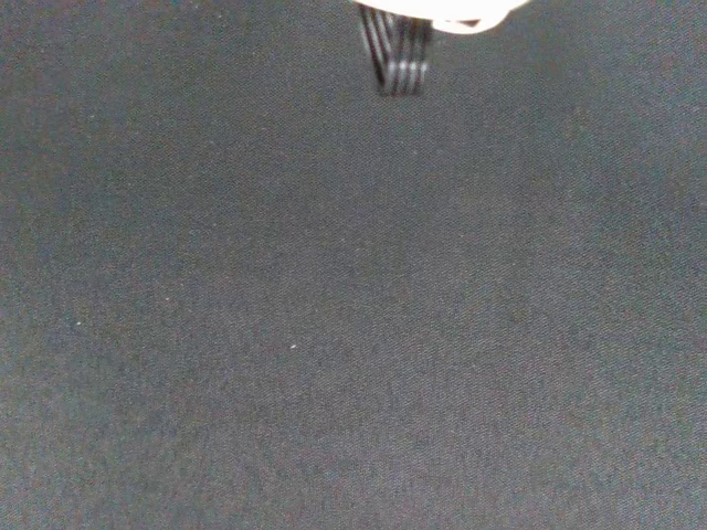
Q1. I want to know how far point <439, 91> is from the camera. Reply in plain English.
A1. 218 millimetres from the camera.

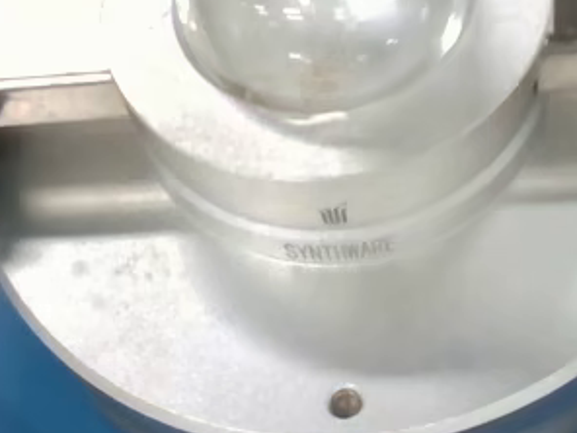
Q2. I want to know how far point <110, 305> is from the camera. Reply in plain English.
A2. 216 millimetres from the camera.

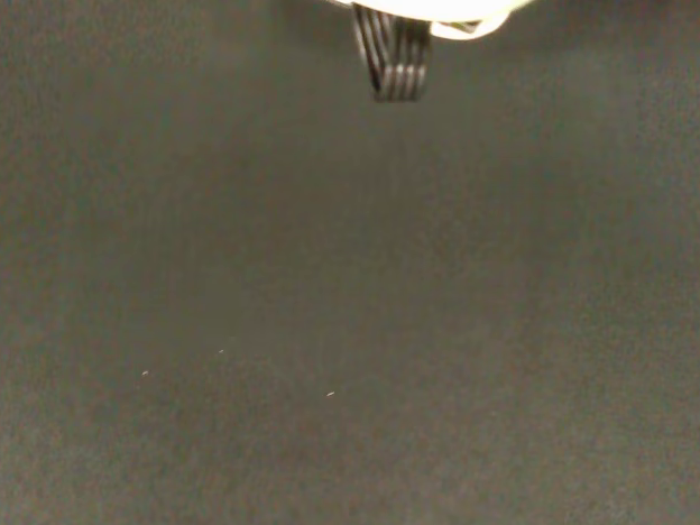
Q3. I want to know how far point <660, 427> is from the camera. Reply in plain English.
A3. 242 millimetres from the camera.

